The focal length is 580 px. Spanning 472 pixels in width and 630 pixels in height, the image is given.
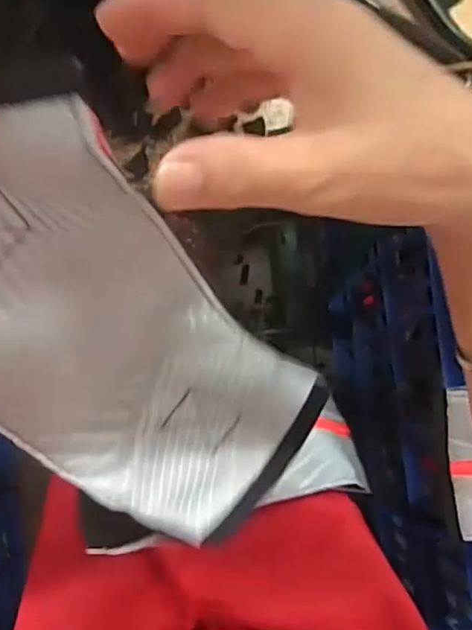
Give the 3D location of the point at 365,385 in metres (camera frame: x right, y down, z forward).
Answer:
(0.182, 0.105, 0.850)

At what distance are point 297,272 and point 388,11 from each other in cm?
66.8

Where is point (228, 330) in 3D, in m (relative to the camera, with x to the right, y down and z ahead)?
(-0.005, 0.011, 0.354)

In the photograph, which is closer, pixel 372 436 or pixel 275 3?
pixel 275 3

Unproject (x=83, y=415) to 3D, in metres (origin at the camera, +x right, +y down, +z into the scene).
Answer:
(-0.082, 0.054, 0.301)

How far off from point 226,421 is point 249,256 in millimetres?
761

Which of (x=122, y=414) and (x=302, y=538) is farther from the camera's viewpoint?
(x=302, y=538)

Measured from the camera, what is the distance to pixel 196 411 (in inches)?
13.14

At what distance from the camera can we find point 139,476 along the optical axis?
304 mm

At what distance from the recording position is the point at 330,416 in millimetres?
632

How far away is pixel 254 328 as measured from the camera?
107.9 centimetres

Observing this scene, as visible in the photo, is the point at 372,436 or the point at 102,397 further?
the point at 372,436

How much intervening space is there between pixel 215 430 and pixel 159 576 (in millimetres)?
254

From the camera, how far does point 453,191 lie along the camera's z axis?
213 millimetres

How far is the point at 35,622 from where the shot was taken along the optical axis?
1.716 ft

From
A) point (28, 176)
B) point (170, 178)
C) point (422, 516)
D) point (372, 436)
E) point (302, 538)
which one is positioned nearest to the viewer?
point (170, 178)

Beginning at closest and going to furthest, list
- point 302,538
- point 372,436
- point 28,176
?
1. point 28,176
2. point 302,538
3. point 372,436

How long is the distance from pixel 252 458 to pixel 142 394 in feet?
0.234

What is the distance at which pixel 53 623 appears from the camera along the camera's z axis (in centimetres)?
51.5

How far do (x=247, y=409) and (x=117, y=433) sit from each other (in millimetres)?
79

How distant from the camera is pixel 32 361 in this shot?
10.87 inches

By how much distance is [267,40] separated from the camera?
211mm

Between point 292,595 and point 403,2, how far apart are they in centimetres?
43.5
